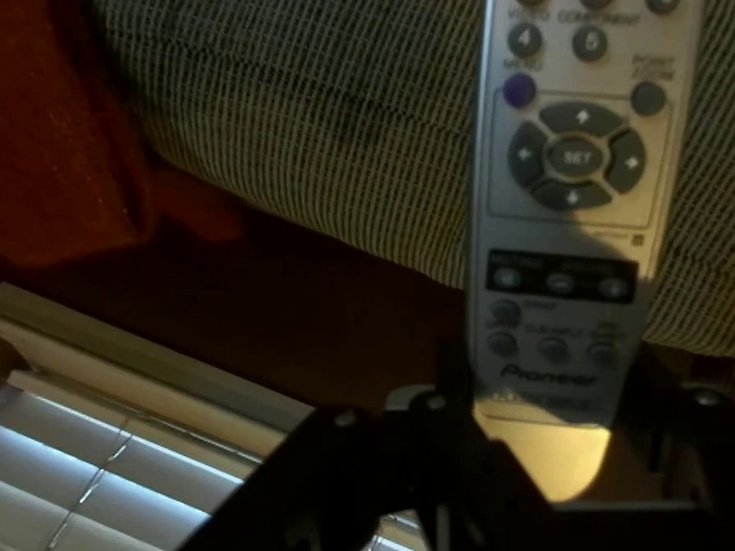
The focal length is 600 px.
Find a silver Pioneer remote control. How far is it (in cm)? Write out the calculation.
Position in the image: (589, 60)
Opposite edges: (473, 198), (667, 215)
Apparent size = √((667 − 473)² + (215 − 198)²) = 195 px
Physical size ≈ 4.1 cm
Depth = focal length × physical size / apparent size = 600 × 4.1 / 195 = 12.6 cm
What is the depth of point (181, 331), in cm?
65.0
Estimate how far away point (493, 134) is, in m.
0.126
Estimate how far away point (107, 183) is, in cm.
34.5
